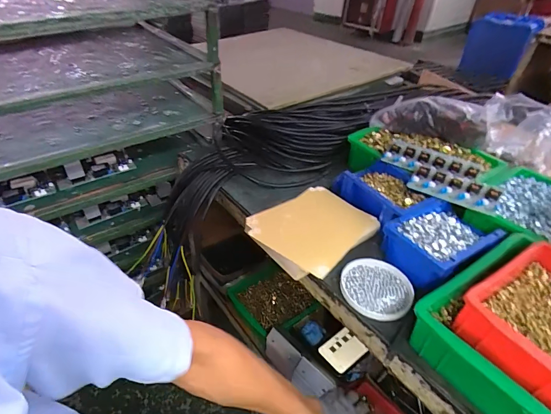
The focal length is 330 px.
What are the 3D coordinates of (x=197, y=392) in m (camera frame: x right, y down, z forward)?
(-0.095, 0.222, 0.390)

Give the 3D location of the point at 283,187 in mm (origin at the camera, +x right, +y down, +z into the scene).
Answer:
(14, -41, 698)

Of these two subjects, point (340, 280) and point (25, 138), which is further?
point (25, 138)

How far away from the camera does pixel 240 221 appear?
0.63m

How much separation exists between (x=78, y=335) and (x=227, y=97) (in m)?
0.86

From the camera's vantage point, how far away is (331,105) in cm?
90.9

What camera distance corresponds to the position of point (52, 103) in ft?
1.84

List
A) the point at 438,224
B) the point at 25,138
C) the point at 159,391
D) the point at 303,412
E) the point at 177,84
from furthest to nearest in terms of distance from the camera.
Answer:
the point at 159,391
the point at 177,84
the point at 25,138
the point at 438,224
the point at 303,412

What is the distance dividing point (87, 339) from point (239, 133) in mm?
628

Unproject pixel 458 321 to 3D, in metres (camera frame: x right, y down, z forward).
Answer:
(0.204, 0.129, 0.400)

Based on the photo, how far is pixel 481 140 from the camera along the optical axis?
702 millimetres

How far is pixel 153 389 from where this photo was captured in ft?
3.46

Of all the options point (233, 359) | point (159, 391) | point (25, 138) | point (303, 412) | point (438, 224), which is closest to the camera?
point (233, 359)

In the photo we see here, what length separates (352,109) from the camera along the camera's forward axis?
894 mm

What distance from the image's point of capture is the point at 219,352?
0.39 metres

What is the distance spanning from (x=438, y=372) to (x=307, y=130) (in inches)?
21.67

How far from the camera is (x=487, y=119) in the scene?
2.175ft

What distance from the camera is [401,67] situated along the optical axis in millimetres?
1204

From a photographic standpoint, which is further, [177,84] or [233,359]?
[177,84]

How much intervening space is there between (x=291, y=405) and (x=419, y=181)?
0.41 metres

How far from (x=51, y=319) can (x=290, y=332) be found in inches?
28.80

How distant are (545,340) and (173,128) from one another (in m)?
0.72

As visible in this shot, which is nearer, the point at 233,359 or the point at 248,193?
the point at 233,359
